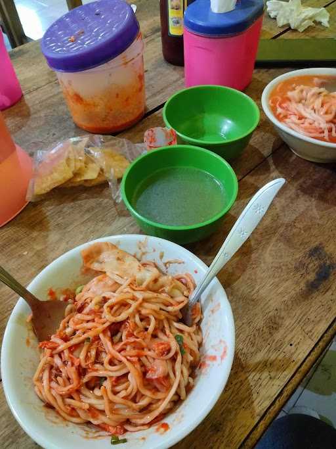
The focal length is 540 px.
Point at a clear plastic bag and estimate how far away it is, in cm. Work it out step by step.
Location: (90, 161)
Opposite edges: (30, 181), (174, 136)
Size in pixels = √((174 − 30)² + (181 − 136)²) = 151 px
Actual size ≈ 15.9 cm
Distance from the camera = focal length × actual size ÷ size in pixels = 540 × 15.9 ÷ 151 = 56.9 cm
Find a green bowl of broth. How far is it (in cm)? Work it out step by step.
Location: (179, 192)
Opposite edges: (121, 193), (237, 192)
Size in pixels = √((237 − 121)² + (193 − 192)²) = 116 px
Actual size ≈ 11.4 cm
Distance from the camera = focal length × actual size ÷ size in pixels = 540 × 11.4 ÷ 116 = 53.1 cm
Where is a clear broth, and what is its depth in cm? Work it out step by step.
Location: (179, 196)
Opposite edges: (132, 198), (226, 195)
Size in pixels = √((226 − 132)² + (198 − 195)²) = 94 px
Actual size ≈ 9.2 cm
Distance from the camera = focal length × actual size ÷ size in pixels = 540 × 9.2 ÷ 94 = 52.9 cm
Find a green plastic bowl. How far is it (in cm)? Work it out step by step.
Location: (179, 160)
Opposite edges: (121, 188), (237, 189)
Size in pixels = √((237 − 121)² + (189 − 188)²) = 116 px
Actual size ≈ 11.4 cm
Distance from the camera = focal length × actual size ÷ size in pixels = 540 × 11.4 ÷ 116 = 53.1 cm
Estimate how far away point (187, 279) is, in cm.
45.0
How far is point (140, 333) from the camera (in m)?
0.424
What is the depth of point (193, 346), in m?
0.423
